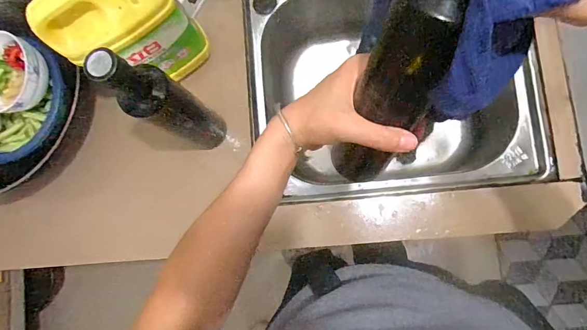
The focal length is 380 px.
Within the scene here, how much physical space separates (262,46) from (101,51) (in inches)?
13.87

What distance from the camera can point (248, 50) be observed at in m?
0.619

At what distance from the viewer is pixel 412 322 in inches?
11.95

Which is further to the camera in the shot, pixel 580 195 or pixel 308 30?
pixel 308 30

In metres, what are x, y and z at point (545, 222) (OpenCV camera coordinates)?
(0.357, 0.082, 0.532)

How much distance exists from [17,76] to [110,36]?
22.5cm

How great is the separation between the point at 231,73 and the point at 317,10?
187 millimetres

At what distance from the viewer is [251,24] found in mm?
627

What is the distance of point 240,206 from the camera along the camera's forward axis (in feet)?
1.091

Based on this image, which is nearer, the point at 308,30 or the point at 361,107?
the point at 361,107

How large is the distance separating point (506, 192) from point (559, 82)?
6.82 inches

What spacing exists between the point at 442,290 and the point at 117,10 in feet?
1.484

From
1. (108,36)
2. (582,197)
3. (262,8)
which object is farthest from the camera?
(262,8)

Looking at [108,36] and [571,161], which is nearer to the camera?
[108,36]

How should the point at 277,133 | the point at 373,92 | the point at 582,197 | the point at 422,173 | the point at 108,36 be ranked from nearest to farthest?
the point at 373,92
the point at 277,133
the point at 108,36
the point at 582,197
the point at 422,173

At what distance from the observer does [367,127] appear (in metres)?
0.291

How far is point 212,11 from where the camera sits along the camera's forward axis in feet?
2.048

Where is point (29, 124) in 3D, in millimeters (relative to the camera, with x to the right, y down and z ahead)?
(-399, -62, 569)

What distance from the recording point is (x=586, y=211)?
1.700ft

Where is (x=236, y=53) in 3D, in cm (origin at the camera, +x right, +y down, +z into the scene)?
(-10.1, -19.8, 66.4)

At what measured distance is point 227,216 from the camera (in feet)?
1.089

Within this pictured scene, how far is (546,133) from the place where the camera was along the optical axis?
1.794 ft

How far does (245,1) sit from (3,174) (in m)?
0.471
